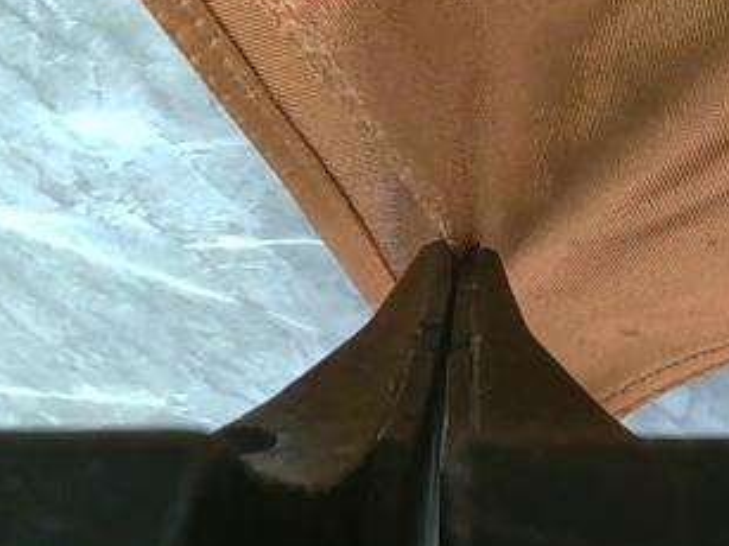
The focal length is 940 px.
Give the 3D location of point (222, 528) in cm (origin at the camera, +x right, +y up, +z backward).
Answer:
(-0.5, -1.0, -3.9)

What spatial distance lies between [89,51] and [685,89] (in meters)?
0.088

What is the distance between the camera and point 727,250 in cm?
14.5

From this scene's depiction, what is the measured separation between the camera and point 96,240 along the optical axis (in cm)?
17.5

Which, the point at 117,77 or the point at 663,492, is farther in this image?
the point at 117,77

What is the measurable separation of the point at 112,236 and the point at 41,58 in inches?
1.50

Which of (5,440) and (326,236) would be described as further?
(326,236)

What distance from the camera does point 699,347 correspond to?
6.41 inches

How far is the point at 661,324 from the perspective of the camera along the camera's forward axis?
0.159 m

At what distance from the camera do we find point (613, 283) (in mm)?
153

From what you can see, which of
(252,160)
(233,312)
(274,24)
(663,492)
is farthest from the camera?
(233,312)

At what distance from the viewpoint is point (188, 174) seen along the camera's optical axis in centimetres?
15.9

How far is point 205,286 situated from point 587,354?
71 millimetres

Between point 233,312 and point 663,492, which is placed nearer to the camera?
point 663,492

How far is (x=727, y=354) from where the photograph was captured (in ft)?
0.538

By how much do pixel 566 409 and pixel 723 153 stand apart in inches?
2.54

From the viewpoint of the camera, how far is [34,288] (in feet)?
0.616

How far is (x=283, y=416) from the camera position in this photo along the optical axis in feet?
0.280

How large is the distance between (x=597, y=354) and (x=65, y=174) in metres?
0.097

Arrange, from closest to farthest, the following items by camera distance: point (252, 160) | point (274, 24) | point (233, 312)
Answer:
point (274, 24)
point (252, 160)
point (233, 312)

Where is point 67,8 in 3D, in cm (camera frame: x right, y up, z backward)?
(-4.3, 3.8, -13.8)

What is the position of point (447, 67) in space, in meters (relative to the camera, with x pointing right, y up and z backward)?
(0.012, 0.029, -0.130)
